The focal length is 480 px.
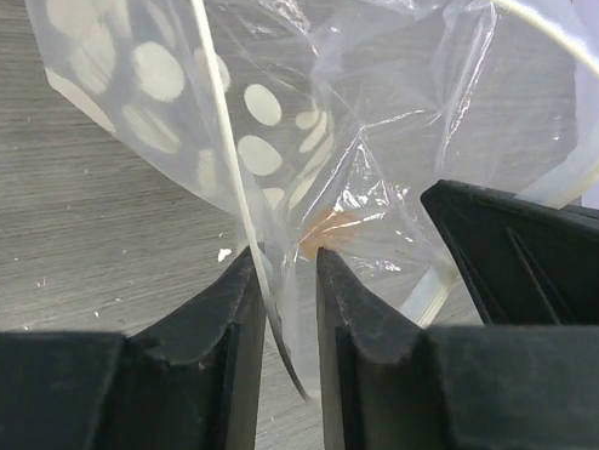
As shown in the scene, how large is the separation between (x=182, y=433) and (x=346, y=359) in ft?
0.078

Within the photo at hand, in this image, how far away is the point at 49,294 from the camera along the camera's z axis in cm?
24.7

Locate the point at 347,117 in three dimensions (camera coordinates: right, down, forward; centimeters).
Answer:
(3.6, -8.2, 35.7)

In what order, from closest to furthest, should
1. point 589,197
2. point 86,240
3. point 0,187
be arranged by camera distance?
point 0,187, point 86,240, point 589,197

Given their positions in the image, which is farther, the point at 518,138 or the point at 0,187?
the point at 518,138

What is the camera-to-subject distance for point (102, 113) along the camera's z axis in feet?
0.825

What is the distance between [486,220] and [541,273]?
2.7 cm

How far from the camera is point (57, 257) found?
0.814 feet

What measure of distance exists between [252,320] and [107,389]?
0.066 m

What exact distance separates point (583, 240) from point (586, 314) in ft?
0.083

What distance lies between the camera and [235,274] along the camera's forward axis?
11.6 centimetres

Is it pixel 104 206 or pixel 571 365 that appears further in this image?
pixel 104 206

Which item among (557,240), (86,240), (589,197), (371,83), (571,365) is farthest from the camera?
(589,197)

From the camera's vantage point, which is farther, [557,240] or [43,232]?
[43,232]

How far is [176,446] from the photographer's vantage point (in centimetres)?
5.1

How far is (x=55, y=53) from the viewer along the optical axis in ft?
0.775

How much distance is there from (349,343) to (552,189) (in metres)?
0.150

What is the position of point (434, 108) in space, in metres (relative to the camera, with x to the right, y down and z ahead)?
(0.122, -0.105, 0.424)

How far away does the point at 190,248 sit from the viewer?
29.2 cm

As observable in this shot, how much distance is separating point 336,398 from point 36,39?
0.812 ft

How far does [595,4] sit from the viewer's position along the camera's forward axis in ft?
1.979

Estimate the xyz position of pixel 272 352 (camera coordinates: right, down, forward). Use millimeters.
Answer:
(-19, 88, 333)

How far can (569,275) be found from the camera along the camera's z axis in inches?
6.41
